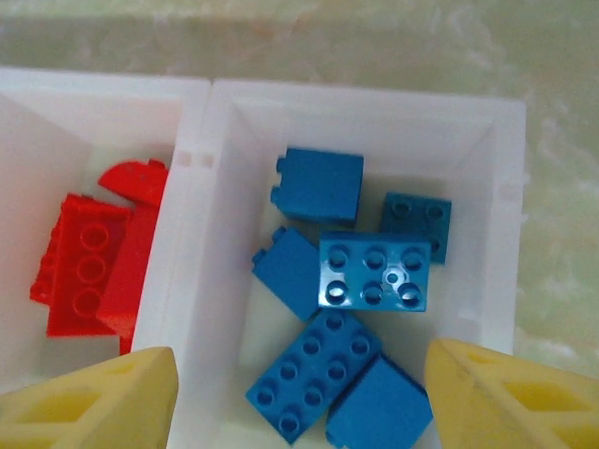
What's the lateral misalignment of the bin at pixel (366, 104) relative to the jaws? Round it.
Looks like 3 centimeters right.
Forward gap along the gripper's axis between gripper tips and the blue bricks at pixel (373, 272)? Round it.
Still 8 centimeters.
Left or right of the gripper: the blue bricks at pixel (373, 272)?
Confirmed: right.
